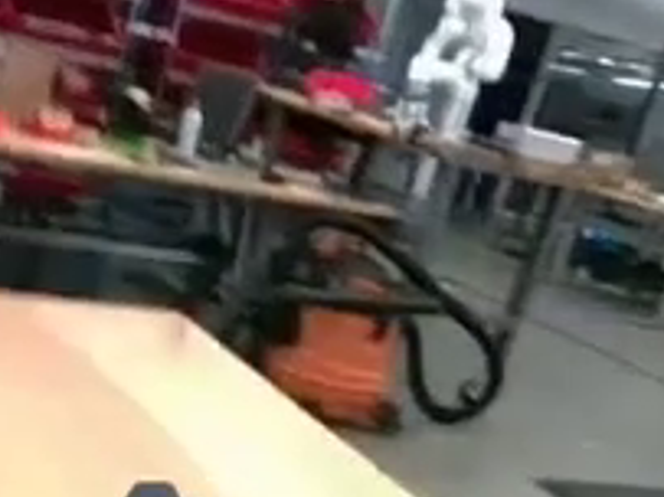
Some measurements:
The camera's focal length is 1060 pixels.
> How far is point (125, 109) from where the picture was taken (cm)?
355.8 centimetres
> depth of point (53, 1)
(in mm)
3877 millimetres
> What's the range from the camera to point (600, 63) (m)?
5.971 metres
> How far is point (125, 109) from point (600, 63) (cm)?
316.2 centimetres
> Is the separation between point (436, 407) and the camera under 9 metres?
yes
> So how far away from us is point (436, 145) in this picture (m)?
3.713 metres
